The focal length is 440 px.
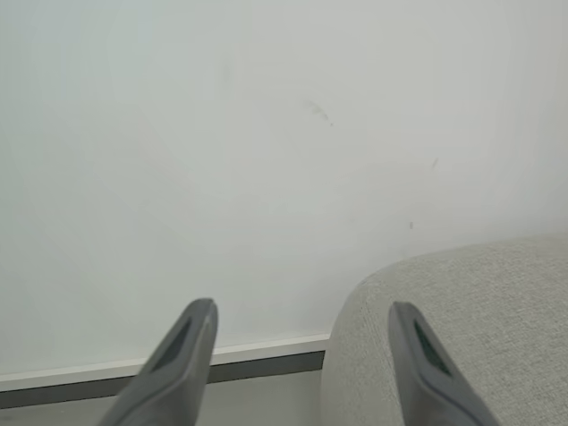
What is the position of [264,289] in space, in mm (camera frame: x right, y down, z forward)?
(-31, 116, 661)

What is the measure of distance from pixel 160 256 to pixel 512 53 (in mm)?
532

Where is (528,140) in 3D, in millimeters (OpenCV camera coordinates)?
(333, -100, 598)

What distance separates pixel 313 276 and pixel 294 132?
0.214 m

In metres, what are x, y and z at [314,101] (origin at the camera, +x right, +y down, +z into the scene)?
(0.038, -0.136, 0.567)

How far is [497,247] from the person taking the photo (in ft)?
1.223

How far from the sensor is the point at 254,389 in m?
0.701

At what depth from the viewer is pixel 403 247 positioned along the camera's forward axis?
0.647m

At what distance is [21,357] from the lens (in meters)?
0.680

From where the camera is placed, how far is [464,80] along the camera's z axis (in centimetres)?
56.5

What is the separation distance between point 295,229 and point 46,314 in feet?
1.298

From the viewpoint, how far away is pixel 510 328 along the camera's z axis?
26.6 cm

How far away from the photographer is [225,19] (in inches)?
20.86

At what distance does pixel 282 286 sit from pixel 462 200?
29.3 cm

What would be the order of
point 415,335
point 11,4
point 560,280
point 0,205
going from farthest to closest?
point 0,205 > point 11,4 > point 560,280 > point 415,335

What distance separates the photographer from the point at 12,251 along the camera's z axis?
2.018ft

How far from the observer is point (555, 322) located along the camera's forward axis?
259mm

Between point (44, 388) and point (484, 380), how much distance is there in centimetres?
71.7

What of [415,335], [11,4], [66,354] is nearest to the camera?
[415,335]

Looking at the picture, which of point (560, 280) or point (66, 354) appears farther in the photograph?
point (66, 354)

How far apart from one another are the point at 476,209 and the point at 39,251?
24.46 inches

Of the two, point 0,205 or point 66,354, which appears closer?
point 0,205

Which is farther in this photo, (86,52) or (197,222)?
(197,222)
